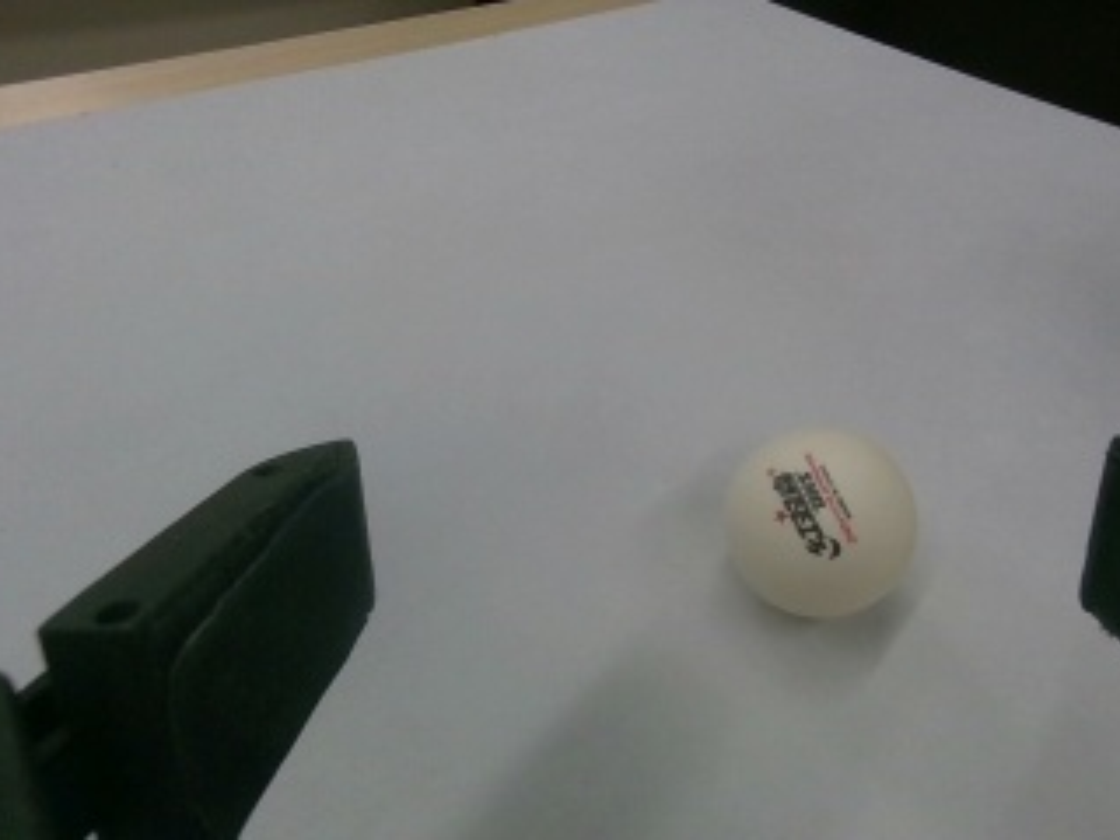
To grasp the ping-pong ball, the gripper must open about 3.6 centimeters.
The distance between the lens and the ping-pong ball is 14.3 centimeters.
